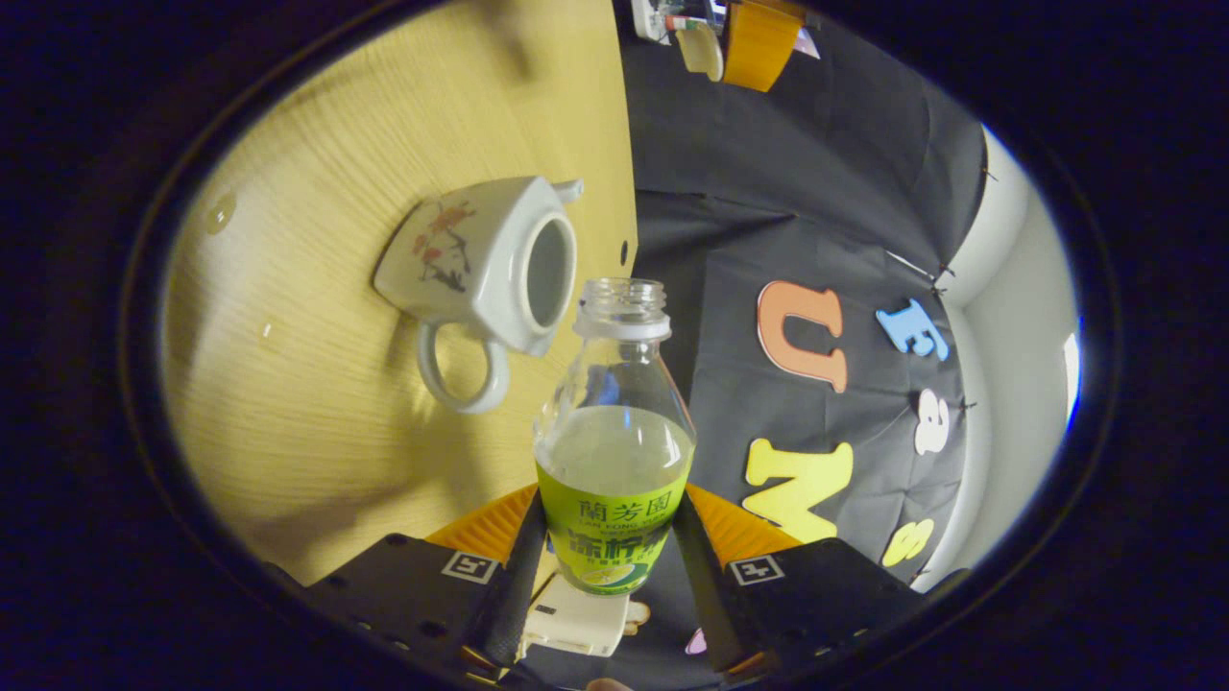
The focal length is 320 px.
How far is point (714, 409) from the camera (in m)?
0.62
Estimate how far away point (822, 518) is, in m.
0.49
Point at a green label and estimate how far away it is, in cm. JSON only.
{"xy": [608, 529], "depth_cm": 10.2}
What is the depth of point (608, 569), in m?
0.12
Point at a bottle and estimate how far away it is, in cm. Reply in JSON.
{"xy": [612, 425], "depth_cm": 9.5}
